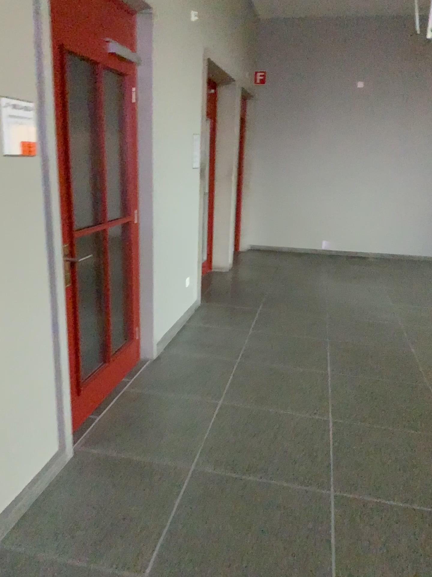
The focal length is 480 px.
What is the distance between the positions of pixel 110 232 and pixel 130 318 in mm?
675

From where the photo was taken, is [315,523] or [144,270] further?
[144,270]

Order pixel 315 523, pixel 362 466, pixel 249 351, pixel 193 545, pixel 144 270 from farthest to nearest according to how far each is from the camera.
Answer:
pixel 249 351 → pixel 144 270 → pixel 362 466 → pixel 315 523 → pixel 193 545

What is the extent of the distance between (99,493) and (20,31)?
6.51ft

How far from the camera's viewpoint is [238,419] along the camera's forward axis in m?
2.86

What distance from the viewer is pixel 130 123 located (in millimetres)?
3100

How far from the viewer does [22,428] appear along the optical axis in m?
2.06

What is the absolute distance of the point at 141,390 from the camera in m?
3.18

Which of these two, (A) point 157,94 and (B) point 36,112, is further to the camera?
(A) point 157,94

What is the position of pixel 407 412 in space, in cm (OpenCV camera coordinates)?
(122, 82, 302)

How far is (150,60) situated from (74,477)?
8.48ft

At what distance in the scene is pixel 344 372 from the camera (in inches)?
140

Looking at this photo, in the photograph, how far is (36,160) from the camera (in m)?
1.97

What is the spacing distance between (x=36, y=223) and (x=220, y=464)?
148cm

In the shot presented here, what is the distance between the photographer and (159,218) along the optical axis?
367 centimetres

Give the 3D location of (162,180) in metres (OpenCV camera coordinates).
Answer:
(-0.41, -0.79, 3.69)

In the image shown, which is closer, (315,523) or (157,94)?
(315,523)

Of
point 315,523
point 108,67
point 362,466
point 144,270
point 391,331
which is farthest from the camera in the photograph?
point 391,331

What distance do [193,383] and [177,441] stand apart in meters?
0.71

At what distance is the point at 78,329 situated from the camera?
2771 millimetres

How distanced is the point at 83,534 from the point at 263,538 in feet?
2.44

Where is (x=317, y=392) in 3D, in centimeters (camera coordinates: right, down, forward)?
(69, 74, 323)

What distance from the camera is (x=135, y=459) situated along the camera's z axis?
8.02 feet
